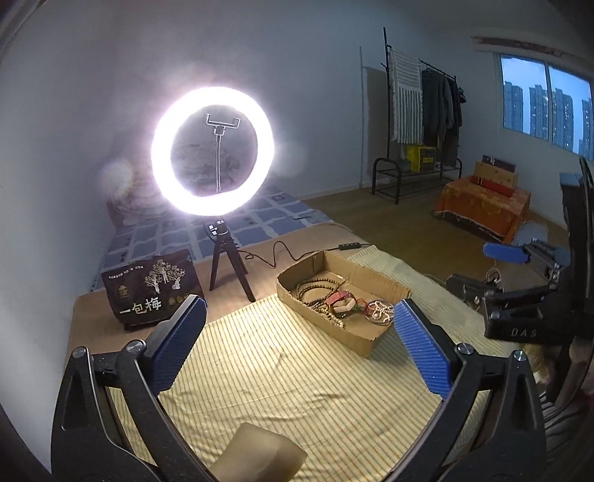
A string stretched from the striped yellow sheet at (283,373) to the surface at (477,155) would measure 128 inches.
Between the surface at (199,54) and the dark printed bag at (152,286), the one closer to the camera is the dark printed bag at (152,286).
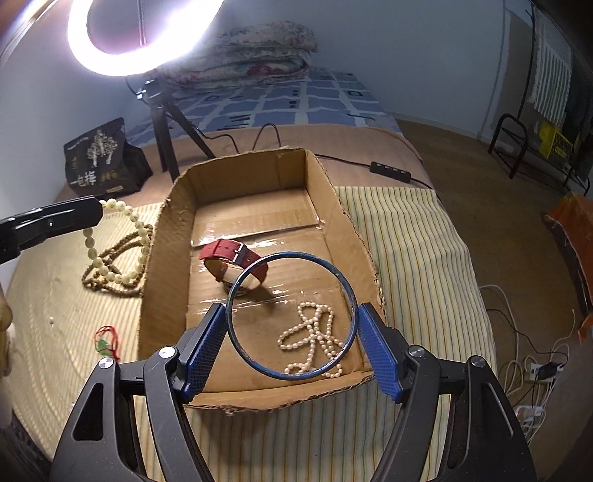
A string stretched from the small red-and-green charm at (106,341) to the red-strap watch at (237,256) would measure 8 inches.
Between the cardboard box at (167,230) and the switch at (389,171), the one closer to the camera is the cardboard box.
